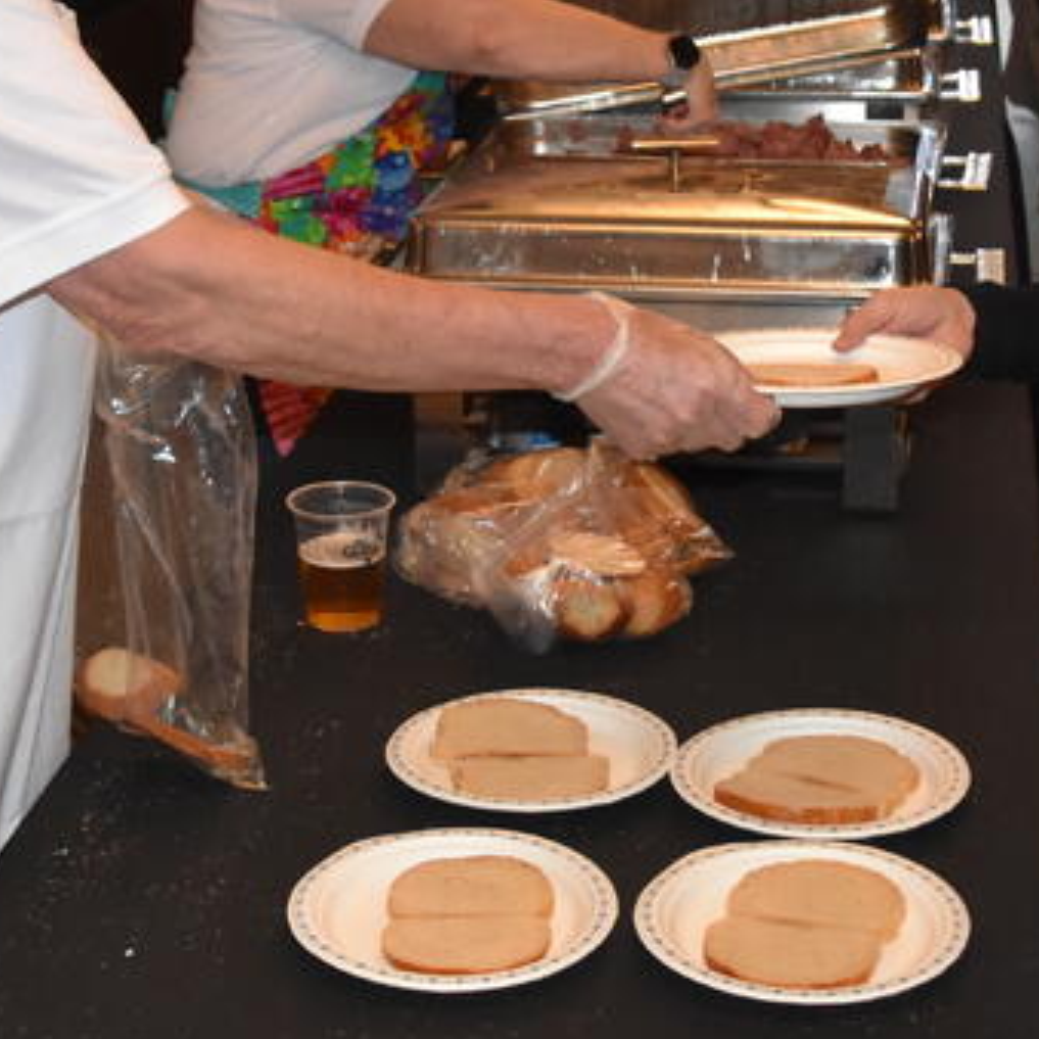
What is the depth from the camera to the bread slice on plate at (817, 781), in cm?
151.1
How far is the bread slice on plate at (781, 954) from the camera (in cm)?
132.4
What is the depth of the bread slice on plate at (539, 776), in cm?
153.2
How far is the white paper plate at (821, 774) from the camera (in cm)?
155.6
